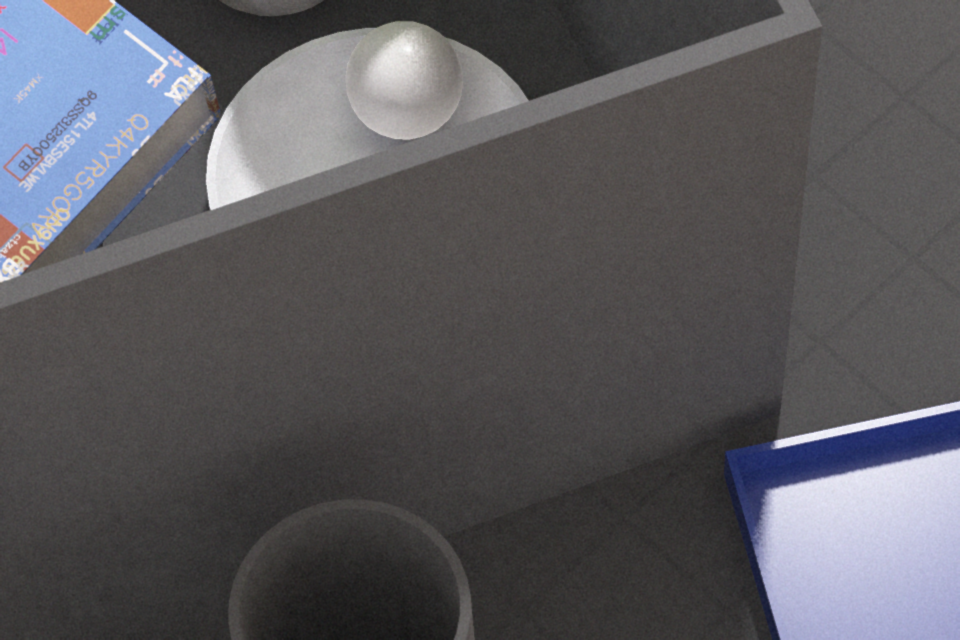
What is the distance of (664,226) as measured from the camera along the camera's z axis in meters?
0.879

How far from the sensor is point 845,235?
104.4 centimetres

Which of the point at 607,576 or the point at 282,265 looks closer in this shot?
the point at 282,265

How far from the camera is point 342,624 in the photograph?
945 mm

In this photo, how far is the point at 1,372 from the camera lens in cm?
81.2

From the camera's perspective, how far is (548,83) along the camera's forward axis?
3.529 ft

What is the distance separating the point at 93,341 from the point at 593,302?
16.0 centimetres

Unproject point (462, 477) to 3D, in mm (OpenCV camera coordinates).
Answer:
(-5, 49, 963)

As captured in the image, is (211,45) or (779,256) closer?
(779,256)

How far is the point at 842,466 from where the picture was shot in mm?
998

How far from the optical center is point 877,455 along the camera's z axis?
3.279ft

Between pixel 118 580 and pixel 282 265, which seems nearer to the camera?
pixel 282 265

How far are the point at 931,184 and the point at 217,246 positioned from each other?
1.109 feet

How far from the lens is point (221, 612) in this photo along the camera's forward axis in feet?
3.213

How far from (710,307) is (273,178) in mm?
191

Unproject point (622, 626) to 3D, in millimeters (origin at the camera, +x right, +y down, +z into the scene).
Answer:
(45, 97, 976)

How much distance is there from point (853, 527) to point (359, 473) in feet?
0.543
